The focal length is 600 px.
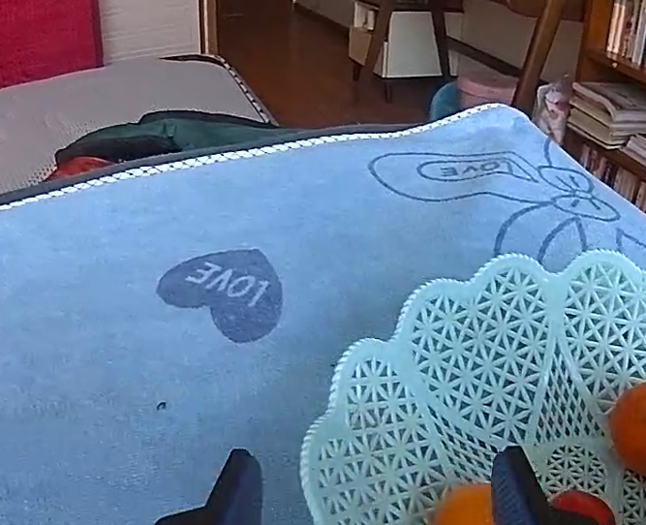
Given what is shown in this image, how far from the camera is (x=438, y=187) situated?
1.278 feet

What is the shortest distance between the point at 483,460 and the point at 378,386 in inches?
2.20

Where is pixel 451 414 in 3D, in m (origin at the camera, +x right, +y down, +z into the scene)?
(0.048, 0.057, 0.216)

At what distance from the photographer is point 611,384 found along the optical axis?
0.748 feet

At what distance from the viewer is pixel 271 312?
0.951 feet

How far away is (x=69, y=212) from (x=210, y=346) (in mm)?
176

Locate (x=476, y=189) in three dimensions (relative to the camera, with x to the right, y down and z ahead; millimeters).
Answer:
(100, -49, 380)

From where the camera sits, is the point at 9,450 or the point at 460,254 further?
the point at 460,254

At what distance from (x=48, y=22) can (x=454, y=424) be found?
2901mm

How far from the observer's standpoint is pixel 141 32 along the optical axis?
2.944 m

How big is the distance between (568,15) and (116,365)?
67.66 inches

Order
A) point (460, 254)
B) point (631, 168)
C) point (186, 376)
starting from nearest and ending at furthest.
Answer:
point (186, 376) < point (460, 254) < point (631, 168)

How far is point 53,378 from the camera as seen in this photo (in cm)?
25.4

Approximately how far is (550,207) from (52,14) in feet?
9.157

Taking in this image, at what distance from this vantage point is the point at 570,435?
223 millimetres

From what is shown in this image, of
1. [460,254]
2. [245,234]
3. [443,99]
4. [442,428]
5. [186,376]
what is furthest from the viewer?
[443,99]

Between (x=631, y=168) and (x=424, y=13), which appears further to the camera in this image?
(x=424, y=13)

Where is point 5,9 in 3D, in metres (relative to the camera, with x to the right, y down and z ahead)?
(-1.511, -1.210, 2.347)

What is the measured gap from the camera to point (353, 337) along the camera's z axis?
0.898ft

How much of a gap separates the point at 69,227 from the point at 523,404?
0.958 feet

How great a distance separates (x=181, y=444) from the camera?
0.741 ft

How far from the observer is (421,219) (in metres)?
0.354
